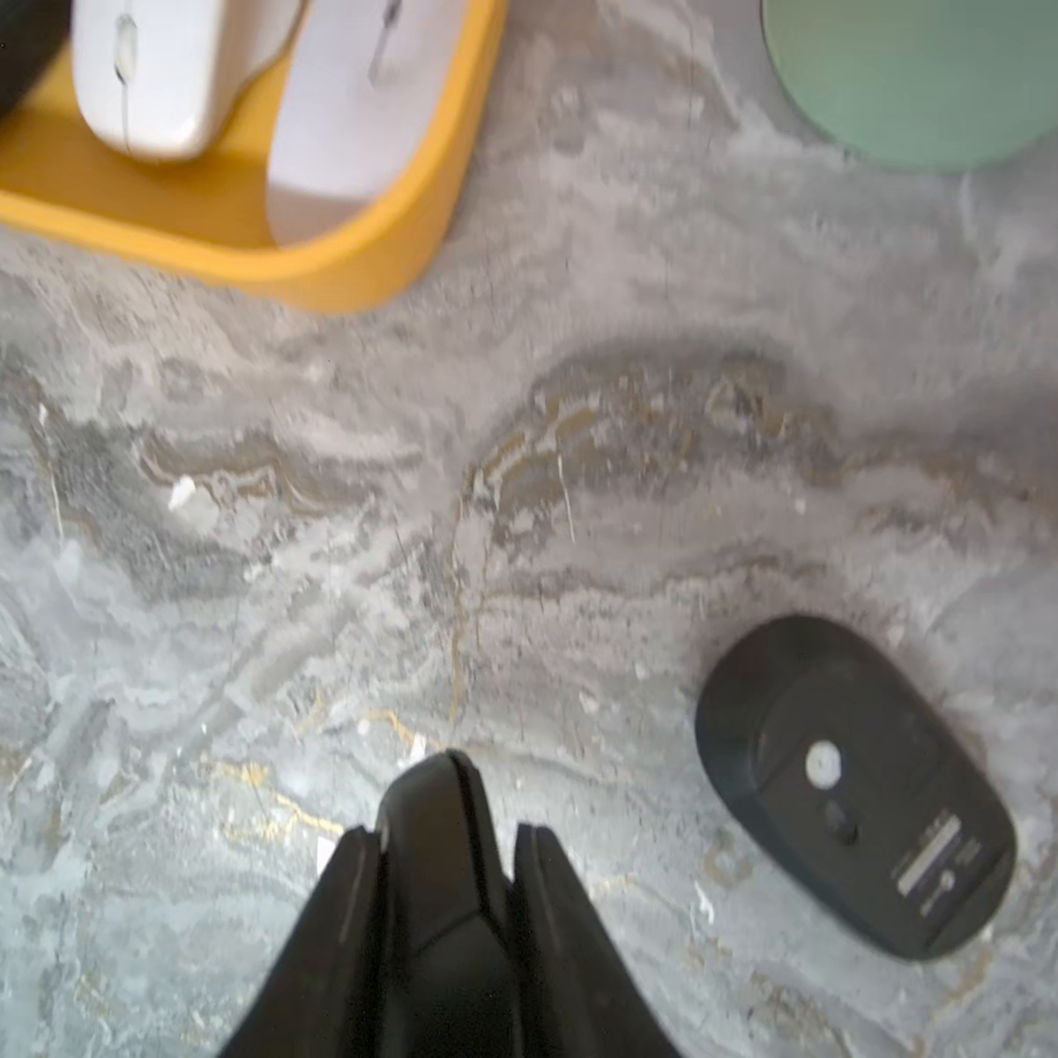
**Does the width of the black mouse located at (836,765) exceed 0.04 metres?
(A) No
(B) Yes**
B

